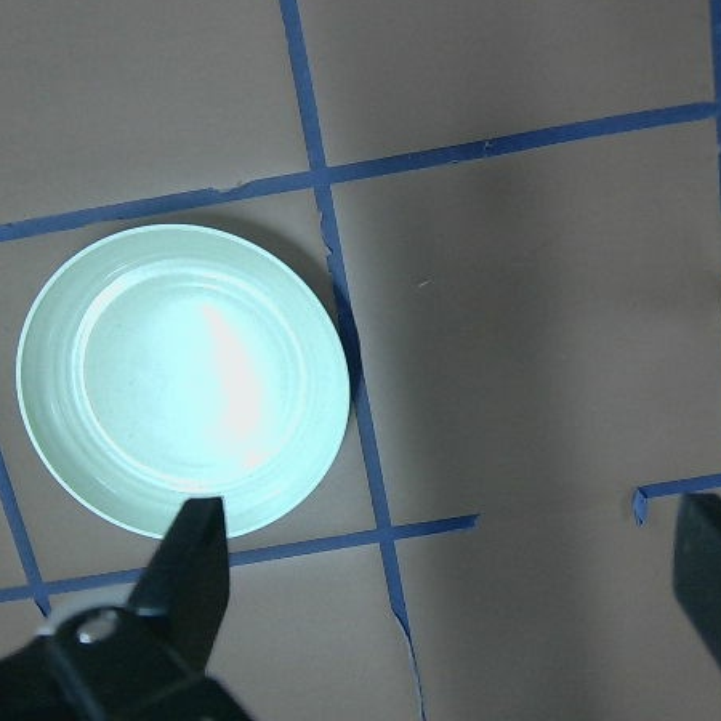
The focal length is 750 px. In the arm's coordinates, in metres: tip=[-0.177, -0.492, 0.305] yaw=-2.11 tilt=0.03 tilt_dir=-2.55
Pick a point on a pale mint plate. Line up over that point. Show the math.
Pale mint plate: at (181, 369)
Where the gripper would land: (410, 286)
Error right in the picture ≈ -0.141 m
Error up in the picture ≈ -0.048 m
Picture right, in the arm's axes = (cos(yaw), sin(yaw)) = (cos(-2.11), sin(-2.11)) = (-0.513, -0.858)
Picture up, in the arm's axes = (-sin(yaw), cos(yaw)) = (0.858, -0.513)
Move = error right · picture right + error up · picture up = -0.141 · (-0.513, -0.858) + (-0.048) · (0.858, -0.513) = (0.031, 0.146) m
New position = tip + move = (-0.177, -0.492) + (0.031, 0.146) = (-0.146, -0.346) m
Distance to move = √(0.031² + 0.146²) = 0.149 m
Lined up to begin with (within 0.02 m)? 0.149 ≥ 0.02, so no
